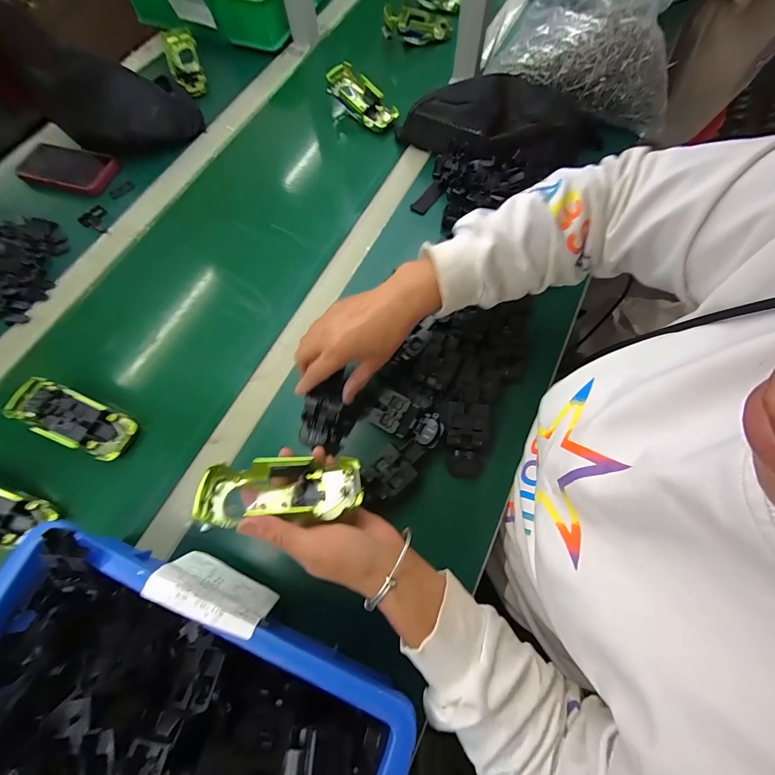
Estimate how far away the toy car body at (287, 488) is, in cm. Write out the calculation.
Opposite edges: (195, 496), (362, 486)
Physical span ~ 14.7 cm
Apparent span = sqrt((362 - 195)**2 + (496 - 486)**2) = 167 px
Focal length ~ 330 px
Distance = focal length * physical span / apparent span = 330 * 14.7 / 167 = 29.0 cm
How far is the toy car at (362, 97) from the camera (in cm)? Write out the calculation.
Opposite edges: (326, 73), (385, 131)
Physical span ~ 14.5 cm
Apparent span = sqrt((385 - 326)**2 + (131 - 73)**2) = 83 px
Distance = focal length * physical span / apparent span = 330 * 14.5 / 83 = 57.7 cm
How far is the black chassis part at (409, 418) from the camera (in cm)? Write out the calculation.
Opposite edges: (375, 404), (440, 437)
Physical span ~ 8.3 cm
Apparent span = sqrt((440 - 375)**2 + (437 - 404)**2) = 73 px
Distance = focal length * physical span / apparent span = 330 * 8.3 / 73 = 37.5 cm
